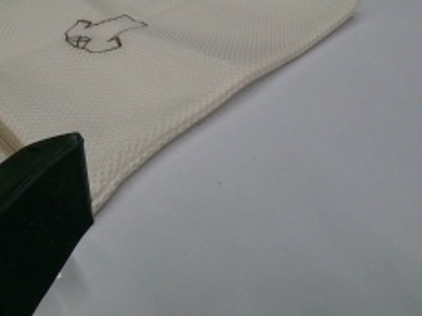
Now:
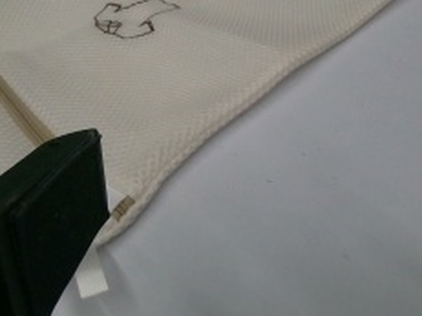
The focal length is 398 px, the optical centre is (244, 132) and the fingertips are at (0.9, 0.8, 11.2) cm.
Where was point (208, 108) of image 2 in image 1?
[167, 117]
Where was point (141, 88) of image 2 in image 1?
[106, 98]
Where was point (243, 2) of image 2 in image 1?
[208, 21]
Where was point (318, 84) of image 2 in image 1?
[272, 96]
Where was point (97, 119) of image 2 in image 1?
[62, 126]
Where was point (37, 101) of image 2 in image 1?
[4, 108]
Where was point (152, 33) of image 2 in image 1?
[120, 48]
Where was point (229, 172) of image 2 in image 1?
[184, 175]
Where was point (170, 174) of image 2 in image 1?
[128, 175]
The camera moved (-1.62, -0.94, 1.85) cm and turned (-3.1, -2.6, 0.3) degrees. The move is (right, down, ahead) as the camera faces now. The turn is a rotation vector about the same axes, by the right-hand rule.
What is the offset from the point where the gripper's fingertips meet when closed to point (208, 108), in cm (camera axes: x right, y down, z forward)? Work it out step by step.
In image 1: (167, 117)
Lens distortion: small
With the camera's turn undone = (167, 117) rotated by (3.1, 2.6, -0.3) degrees = (185, 96)
Disparity in x = 185 − 208 = -23 px
Pixels from centre = 185 − 244 = -59 px
Depth = (focal length × move right − pixels from centre × move ahead) / disparity = (398 × (-1.62) − (-59) × 1.85) / (-23) = (-644.76 − (-109.15)) / (-23) = -535.61 / (-23) = 23.3 cm
Right of the camera = (x − centre x) × depth / focal length = (208 − 244) × 23.3 / 398 = -2.1 cm
Down from the camera = (y − centre y) × depth / focal length = (108 − 132) × 23.3 / 398 = -1.4 cm
Offset = (right, down, depth) − fingertips = (-2.1, -1.4, 23.3) − (0.9, 0.8, 11.2) = (-3.0, -2.2, 12.1) cm
If I closed now, would that point be between the fingertips? no
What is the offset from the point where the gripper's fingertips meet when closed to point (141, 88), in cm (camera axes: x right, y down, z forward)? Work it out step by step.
In image 1: (106, 98)
Lens distortion: small
With the camera's turn undone = (106, 98) rotated by (3.1, 2.6, -0.3) degrees = (125, 78)
Disparity in x = 125 − 141 = -16 px
Pixels from centre = 125 − 244 = -119 px
Depth = (focal length × move right − pixels from centre × move ahead) / disparity = (398 × (-1.62) − (-119) × 1.85) / (-16) = (-644.76 − (-220.15)) / (-16) = -424.61 / (-16) = 26.5 cm
Right of the camera = (x − centre x) × depth / focal length = (141 − 244) × 26.5 / 398 = -6.9 cm
Down from the camera = (y − centre y) × depth / focal length = (88 − 132) × 26.5 / 398 = -2.9 cm
Offset = (right, down, depth) − fingertips = (-6.9, -2.9, 26.5) − (0.9, 0.8, 11.2) = (-7.8, -3.7, 15.3) cm
If I closed now, would that point be between the fingertips? no
